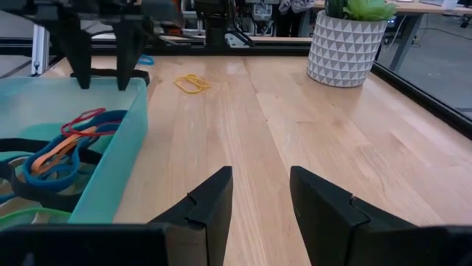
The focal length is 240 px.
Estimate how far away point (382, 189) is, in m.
0.271
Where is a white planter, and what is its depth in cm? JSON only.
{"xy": [346, 41], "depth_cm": 43.3}
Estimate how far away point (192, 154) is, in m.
0.306
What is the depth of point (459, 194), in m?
0.269
